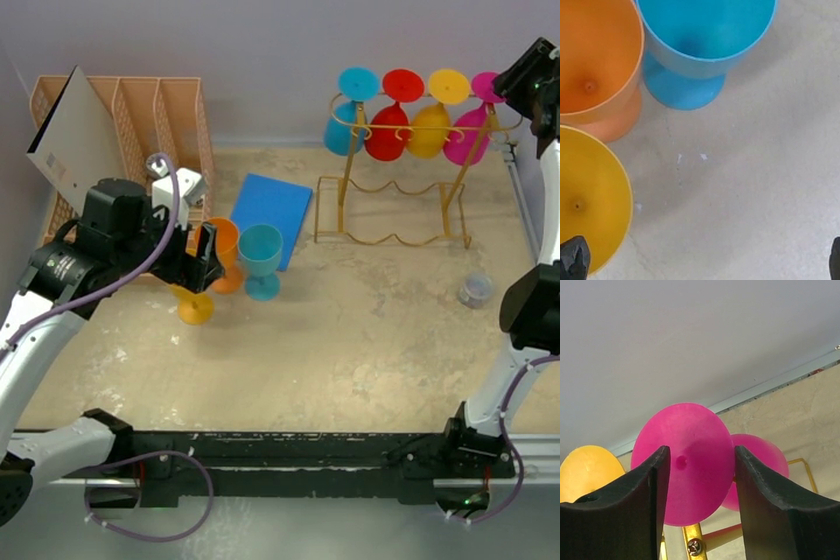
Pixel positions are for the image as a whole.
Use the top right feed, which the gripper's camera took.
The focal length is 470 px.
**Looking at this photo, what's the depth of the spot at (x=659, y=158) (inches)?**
16 inches

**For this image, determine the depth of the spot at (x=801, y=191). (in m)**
0.43 meters

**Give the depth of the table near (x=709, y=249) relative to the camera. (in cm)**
41 centimeters

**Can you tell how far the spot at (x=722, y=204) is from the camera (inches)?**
16 inches

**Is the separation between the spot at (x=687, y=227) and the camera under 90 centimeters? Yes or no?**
yes

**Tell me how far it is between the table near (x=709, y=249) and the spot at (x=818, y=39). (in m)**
0.22 meters

